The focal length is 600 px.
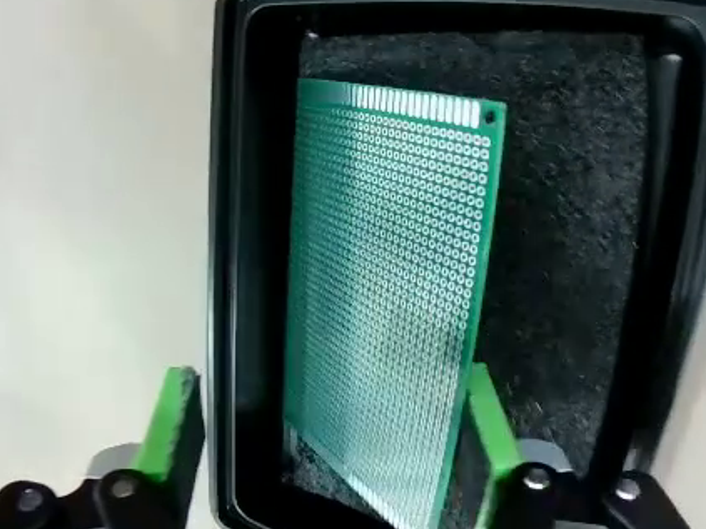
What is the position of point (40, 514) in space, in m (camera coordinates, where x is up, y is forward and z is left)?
(-0.043, 0.086, 0.051)

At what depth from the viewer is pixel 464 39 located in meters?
0.15

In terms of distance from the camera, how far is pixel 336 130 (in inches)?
6.76

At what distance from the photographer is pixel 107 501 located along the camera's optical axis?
9.0cm

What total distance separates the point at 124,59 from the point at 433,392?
0.18 meters

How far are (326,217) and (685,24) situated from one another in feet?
0.37

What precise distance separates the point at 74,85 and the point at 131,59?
41 millimetres

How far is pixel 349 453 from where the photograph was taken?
188 millimetres

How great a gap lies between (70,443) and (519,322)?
0.855 feet

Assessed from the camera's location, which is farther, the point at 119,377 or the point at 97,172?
the point at 119,377

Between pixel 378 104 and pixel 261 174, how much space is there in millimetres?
43

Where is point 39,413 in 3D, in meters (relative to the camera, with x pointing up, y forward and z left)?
(-0.090, 0.314, 0.182)

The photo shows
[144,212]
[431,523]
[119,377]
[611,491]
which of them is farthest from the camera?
[119,377]

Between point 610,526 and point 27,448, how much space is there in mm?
355

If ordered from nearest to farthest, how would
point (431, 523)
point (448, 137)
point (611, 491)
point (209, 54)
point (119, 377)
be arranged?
1. point (611, 491)
2. point (448, 137)
3. point (431, 523)
4. point (209, 54)
5. point (119, 377)

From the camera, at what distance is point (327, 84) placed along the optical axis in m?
0.17

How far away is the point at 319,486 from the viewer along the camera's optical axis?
0.21 metres

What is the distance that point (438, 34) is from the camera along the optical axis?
0.517 ft

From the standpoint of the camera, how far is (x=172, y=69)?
21.1 cm

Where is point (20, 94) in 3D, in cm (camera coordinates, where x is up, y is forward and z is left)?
(8.4, 26.2, 16.6)

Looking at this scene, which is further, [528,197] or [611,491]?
[528,197]

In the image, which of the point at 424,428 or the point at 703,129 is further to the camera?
the point at 424,428

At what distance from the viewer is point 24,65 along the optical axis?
256mm
